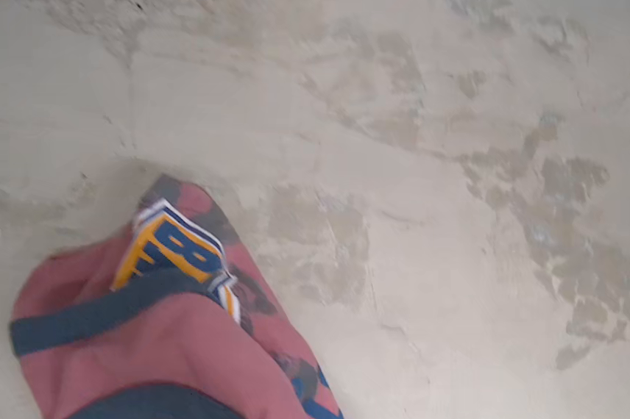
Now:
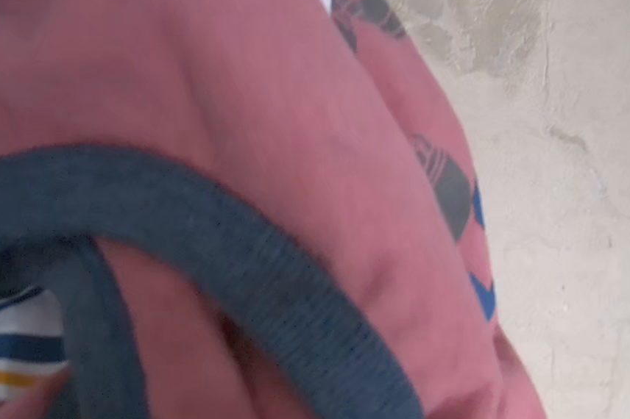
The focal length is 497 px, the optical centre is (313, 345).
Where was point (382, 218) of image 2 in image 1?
[256, 397]
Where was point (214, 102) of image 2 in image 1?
[191, 366]
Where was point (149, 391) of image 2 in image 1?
out of view
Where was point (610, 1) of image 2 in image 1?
[402, 256]
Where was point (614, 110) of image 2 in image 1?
[416, 309]
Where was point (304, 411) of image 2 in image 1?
out of view
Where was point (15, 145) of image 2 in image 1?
[115, 389]
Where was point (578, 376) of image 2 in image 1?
out of view
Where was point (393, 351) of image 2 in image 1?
out of view
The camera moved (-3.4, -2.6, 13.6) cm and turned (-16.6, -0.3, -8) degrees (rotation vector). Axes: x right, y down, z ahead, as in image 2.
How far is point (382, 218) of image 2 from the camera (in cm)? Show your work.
Match in image 1: (256, 397)
Lens distortion: small, but non-square pixels can throw off triangulation
Estimated depth: about 8.3 cm
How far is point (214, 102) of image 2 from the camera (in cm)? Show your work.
Match in image 1: (191, 366)
Lens distortion: small, but non-square pixels can throw off triangulation
Estimated depth: about 8.0 cm
